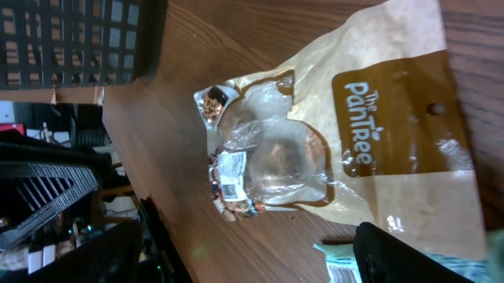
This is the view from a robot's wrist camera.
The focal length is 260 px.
Measured sideways from the fingers, the position of the packet at pixel 339,145 is 63 mm to the right.
Only counting the approach direction, the packet at pixel 339,145 is forward of the fingertip plane by 93 mm.
